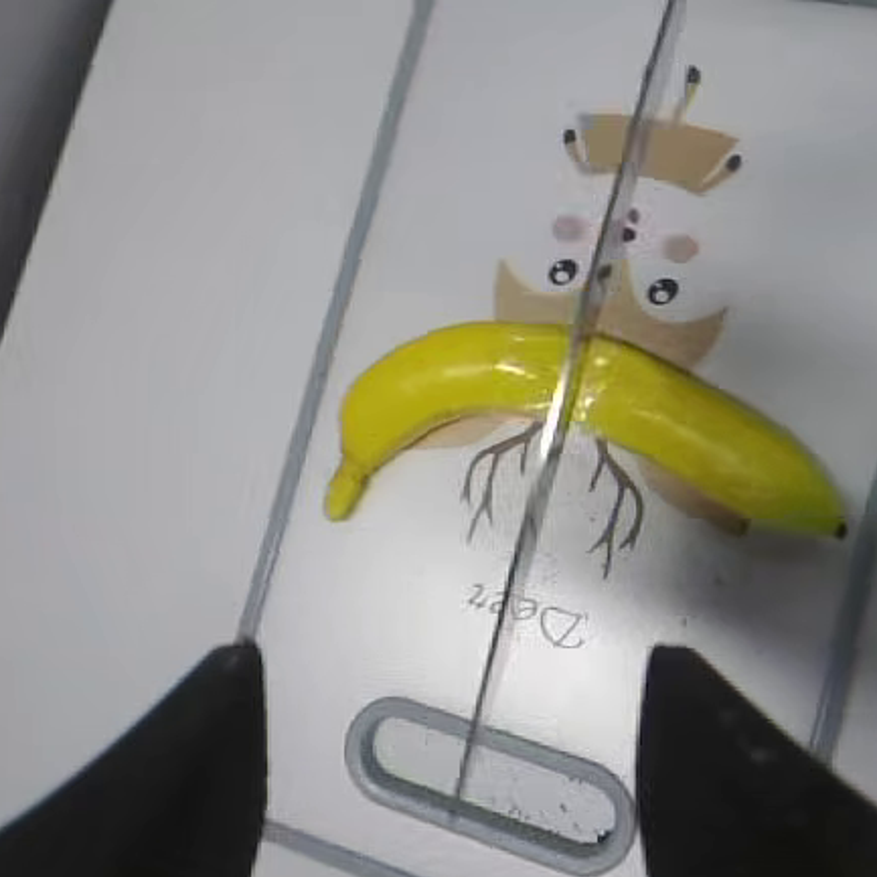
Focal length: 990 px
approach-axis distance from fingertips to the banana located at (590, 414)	9 inches
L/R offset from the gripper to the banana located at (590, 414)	2 inches right
